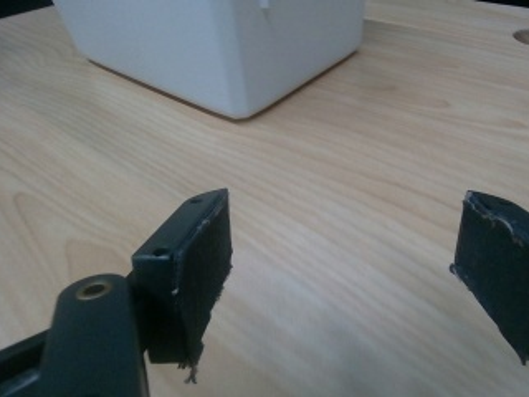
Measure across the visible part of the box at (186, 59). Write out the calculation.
True size ≈ 22.0 cm
Edges: (90, 59), (341, 59)
Apparent size = 341 - 90 = 251 px
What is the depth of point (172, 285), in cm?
6.7
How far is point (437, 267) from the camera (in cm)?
15.4
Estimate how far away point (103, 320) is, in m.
0.057
